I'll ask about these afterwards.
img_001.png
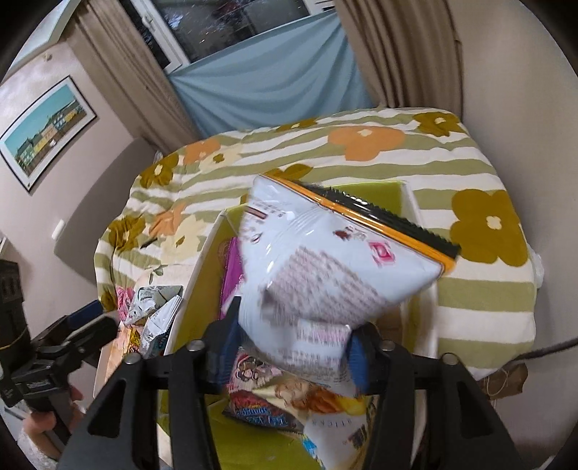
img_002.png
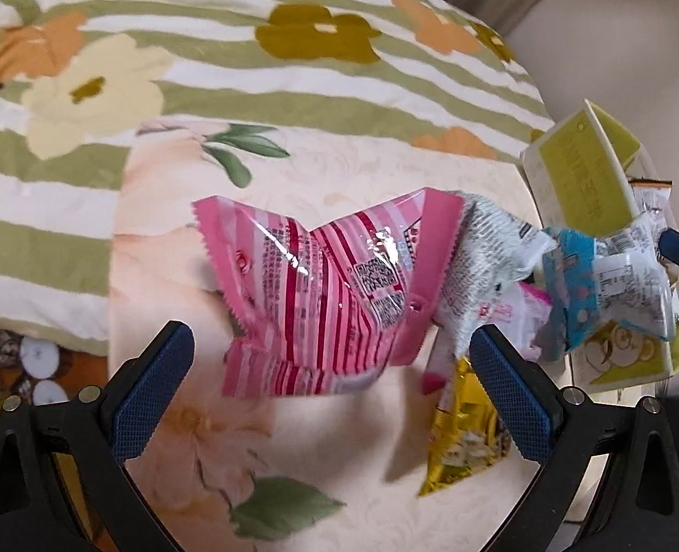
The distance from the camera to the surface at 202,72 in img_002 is four hundred thirty-four millimetres.
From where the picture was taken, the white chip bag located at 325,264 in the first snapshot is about eighty-eight millimetres away.
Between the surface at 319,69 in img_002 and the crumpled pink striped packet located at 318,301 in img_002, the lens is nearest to the crumpled pink striped packet located at 318,301 in img_002.
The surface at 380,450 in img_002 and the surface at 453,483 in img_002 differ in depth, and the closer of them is the surface at 453,483 in img_002.
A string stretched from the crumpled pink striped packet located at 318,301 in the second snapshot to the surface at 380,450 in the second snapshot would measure one hundred thirty-four millimetres.
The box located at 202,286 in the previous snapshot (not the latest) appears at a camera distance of two hundred fifty-four millimetres.
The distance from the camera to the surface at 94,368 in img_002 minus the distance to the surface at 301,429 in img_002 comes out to one hundred seventy-one millimetres.
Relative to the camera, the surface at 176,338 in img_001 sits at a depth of two hundred two millimetres.
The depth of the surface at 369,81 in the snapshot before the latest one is eight hundred eighty millimetres.
